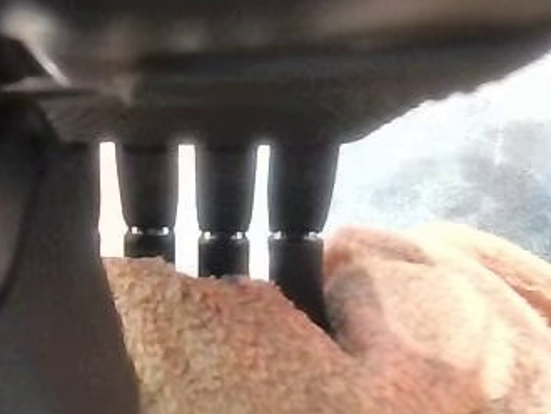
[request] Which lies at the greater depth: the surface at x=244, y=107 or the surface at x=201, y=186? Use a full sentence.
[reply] Ranking the surface at x=244, y=107 and the surface at x=201, y=186 by depth, the farther comes out as the surface at x=201, y=186.
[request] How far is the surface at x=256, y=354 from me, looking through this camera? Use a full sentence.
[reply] The photo places the surface at x=256, y=354 at a depth of 7.7 cm.
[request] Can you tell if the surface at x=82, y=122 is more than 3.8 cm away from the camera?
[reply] yep
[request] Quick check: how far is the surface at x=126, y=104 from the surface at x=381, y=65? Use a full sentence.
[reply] The direct distance between the surface at x=126, y=104 and the surface at x=381, y=65 works out to 3.0 cm.
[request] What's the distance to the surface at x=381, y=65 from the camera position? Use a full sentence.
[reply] The surface at x=381, y=65 lies at roughly 6.2 cm from the camera.
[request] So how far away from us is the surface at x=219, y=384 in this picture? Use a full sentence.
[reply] In this image, the depth of the surface at x=219, y=384 is roughly 7.5 cm.
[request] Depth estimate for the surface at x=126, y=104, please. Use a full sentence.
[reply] As far as I can tell, the surface at x=126, y=104 is 6.2 cm from the camera.
